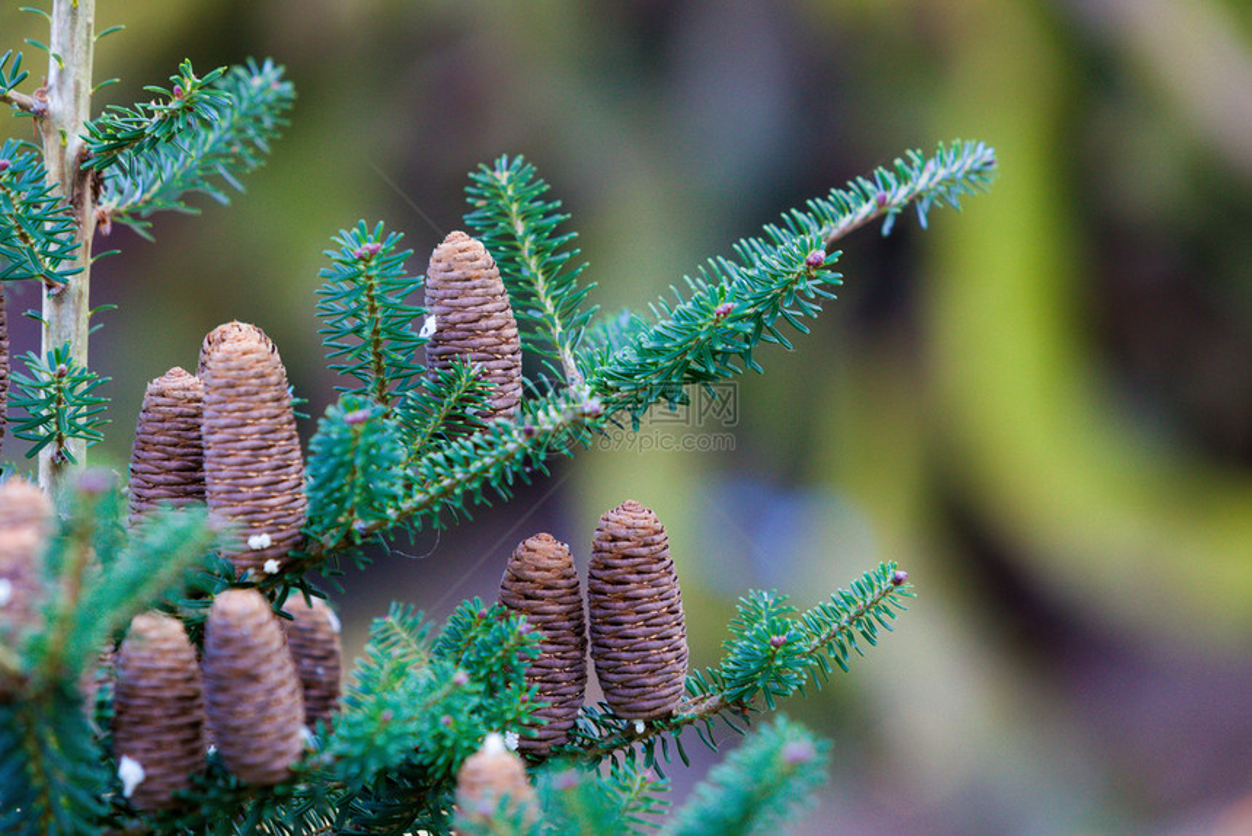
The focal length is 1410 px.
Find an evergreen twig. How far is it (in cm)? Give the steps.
Location: (756, 666)
Endpoints: (569, 753), (907, 584)
Size in pixels = sqrt((907 - 569)^2 + (753 - 584)^2) = 378 px
Real size: about 10.5 cm
Distance from the camera = focal length * real size / size in pixels = 1410 * 10.5 / 378 = 39.2 cm
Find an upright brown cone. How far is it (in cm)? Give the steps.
Location: (252, 444)
Endpoints: (232, 322), (270, 570)
Size in pixels = sqrt((270 - 232)^2 + (570 - 322)^2) = 251 px
Real size: about 6.1 cm
Distance from the camera = focal length * real size / size in pixels = 1410 * 6.1 / 251 = 34.3 cm
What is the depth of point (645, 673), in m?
0.38
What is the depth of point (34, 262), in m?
0.39
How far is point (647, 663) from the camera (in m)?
0.38
